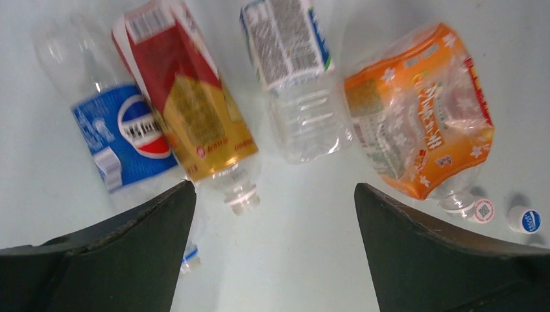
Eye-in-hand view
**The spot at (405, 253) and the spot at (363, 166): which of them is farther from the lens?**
spot at (363, 166)

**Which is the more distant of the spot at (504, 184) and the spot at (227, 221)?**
spot at (504, 184)

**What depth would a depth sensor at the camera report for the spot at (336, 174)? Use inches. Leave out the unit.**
12

